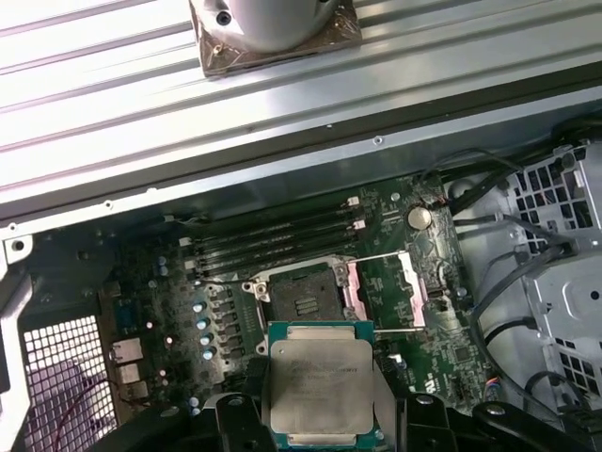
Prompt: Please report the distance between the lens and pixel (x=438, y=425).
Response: 4 in.

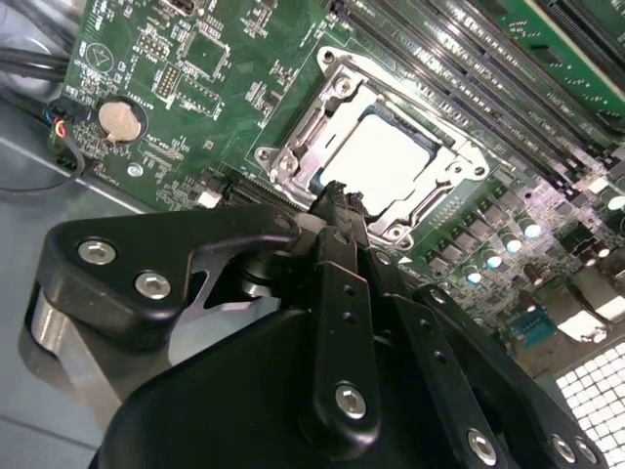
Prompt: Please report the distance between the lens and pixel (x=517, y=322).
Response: 10 in.

